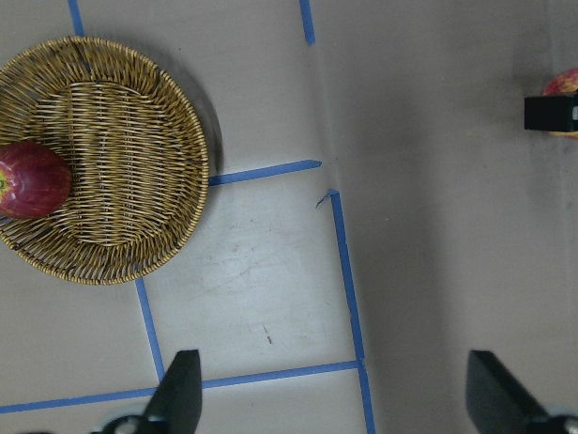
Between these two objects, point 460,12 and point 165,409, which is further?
point 460,12

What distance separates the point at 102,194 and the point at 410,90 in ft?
1.122

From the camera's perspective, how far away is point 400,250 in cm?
47.4

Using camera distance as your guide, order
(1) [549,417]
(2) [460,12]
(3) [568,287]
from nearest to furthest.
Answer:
(1) [549,417], (2) [460,12], (3) [568,287]

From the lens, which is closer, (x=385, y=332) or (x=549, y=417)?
(x=549, y=417)

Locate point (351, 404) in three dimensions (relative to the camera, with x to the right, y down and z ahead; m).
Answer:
(0.072, 0.217, 0.506)

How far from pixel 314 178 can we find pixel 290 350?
0.198m

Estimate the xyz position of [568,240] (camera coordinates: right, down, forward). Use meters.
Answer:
(0.298, 0.026, 0.462)

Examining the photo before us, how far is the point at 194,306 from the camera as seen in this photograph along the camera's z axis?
1.634ft

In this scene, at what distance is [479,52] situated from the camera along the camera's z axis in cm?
43.6

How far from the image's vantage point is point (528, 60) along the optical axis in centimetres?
43.4

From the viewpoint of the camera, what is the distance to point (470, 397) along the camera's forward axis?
13.3 cm

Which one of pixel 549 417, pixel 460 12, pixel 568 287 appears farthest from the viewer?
pixel 568 287

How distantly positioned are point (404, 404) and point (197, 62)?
0.442 metres

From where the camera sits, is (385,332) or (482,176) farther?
(385,332)

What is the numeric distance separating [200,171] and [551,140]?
1.179 feet

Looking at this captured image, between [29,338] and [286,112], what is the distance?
0.398m

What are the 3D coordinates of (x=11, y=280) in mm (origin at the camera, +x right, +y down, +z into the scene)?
(-319, 73, 505)

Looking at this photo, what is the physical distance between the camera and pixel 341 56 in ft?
1.460

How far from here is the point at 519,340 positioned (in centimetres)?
48.3

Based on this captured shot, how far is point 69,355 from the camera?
0.517 m

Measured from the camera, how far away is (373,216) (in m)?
0.469

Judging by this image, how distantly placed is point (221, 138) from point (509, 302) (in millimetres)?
359
